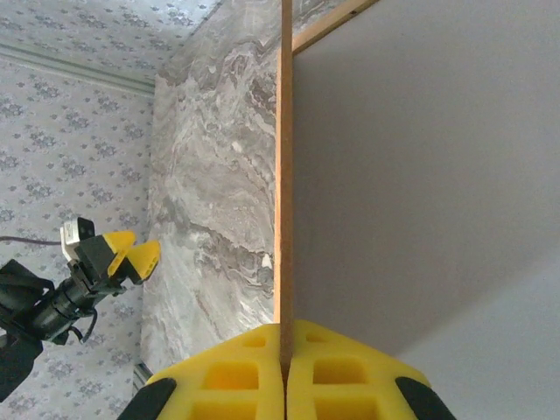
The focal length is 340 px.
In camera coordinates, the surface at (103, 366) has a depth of 82.5 cm.
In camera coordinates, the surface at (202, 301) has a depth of 56.1 cm.
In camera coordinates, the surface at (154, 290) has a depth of 76.8 cm.
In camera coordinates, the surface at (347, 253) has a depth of 30.3 cm.
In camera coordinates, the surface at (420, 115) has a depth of 25.8 cm.
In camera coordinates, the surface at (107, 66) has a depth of 82.5 cm.
